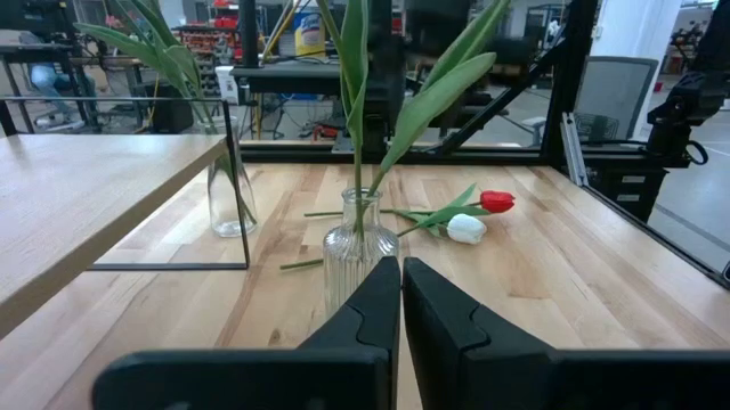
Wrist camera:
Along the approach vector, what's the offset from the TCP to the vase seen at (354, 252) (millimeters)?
136 mm.
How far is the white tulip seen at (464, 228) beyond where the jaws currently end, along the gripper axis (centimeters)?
30 cm.
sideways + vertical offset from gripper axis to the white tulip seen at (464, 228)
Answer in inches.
Right: 4 in; down: 5 in.
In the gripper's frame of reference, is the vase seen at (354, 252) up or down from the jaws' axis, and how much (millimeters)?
Down: 62 mm.
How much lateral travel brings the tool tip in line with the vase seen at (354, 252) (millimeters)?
Left: 20 mm.
